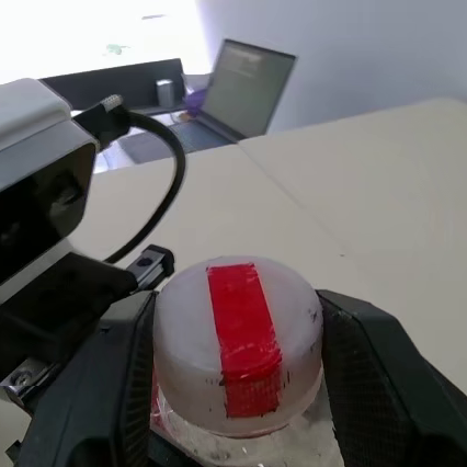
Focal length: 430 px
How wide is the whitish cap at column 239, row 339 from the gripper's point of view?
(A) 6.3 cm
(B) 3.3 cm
(B)
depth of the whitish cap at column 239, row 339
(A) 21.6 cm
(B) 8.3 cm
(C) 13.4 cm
(B)
